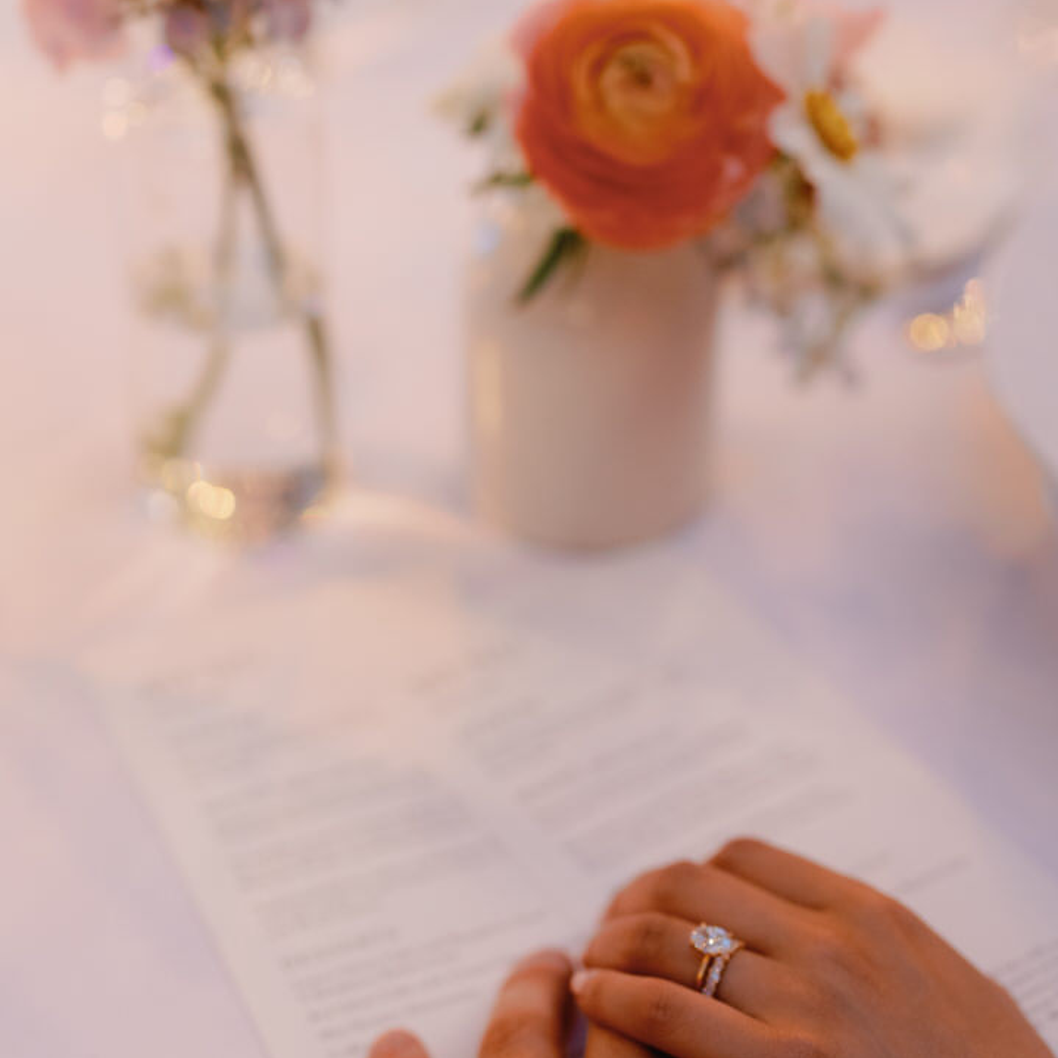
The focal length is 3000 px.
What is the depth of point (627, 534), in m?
0.884
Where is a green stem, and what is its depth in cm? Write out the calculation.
Location: (280, 258)
Edges: (217, 78), (336, 445)
Size in pixels = sqrt((336 - 217)^2 + (445 - 78)^2) = 386 px
Actual size ≈ 11.0 cm
Depth = focal length * actual size / size in pixels = 3000 * 11.0 / 386 = 85.5 cm
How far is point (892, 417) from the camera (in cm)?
93.2
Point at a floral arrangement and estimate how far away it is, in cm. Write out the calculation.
Location: (698, 130)
Edges: (515, 31), (902, 249)
Size in pixels = sqrt((902 - 515)^2 + (249 - 31)^2) = 444 px
Actual size ≈ 11.7 cm
Depth = focal length * actual size / size in pixels = 3000 * 11.7 / 444 = 79.1 cm
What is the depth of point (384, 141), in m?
1.071
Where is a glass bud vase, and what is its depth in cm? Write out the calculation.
Location: (224, 290)
Edges: (212, 72), (242, 537)
Size in pixels = sqrt((242 - 212)^2 + (537 - 72)^2) = 466 px
Actual size ≈ 13.7 cm
Depth = focal length * actual size / size in pixels = 3000 * 13.7 / 466 = 88.2 cm
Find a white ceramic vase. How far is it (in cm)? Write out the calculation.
Location: (587, 390)
Edges: (531, 206), (604, 548)
Size in pixels = sqrt((604 - 531)^2 + (548 - 206)^2) = 350 px
Actual size ≈ 10.0 cm
Depth = focal length * actual size / size in pixels = 3000 * 10.0 / 350 = 85.7 cm
